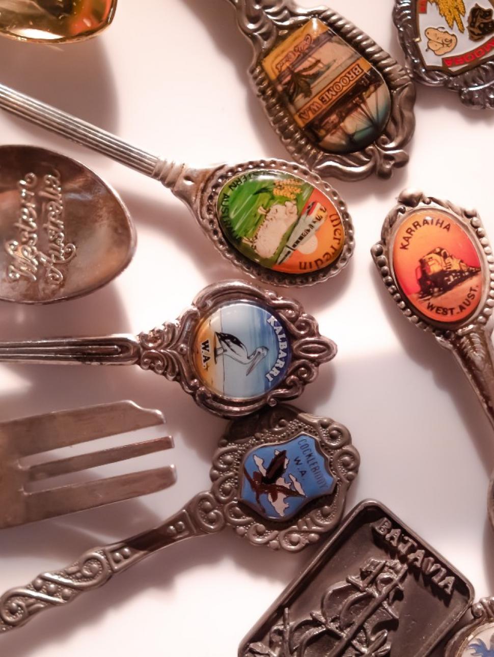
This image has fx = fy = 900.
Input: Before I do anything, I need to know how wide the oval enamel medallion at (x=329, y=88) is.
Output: Maybe 1.3 cm.
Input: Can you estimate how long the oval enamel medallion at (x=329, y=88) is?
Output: It's about 1.9 cm long.
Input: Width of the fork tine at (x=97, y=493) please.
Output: 0.3 cm
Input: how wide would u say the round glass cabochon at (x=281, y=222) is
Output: About 1.3 cm across.
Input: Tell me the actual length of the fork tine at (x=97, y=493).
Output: I'd guess 2.0 cm.
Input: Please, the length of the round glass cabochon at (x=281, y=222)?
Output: That's around 1.8 cm.
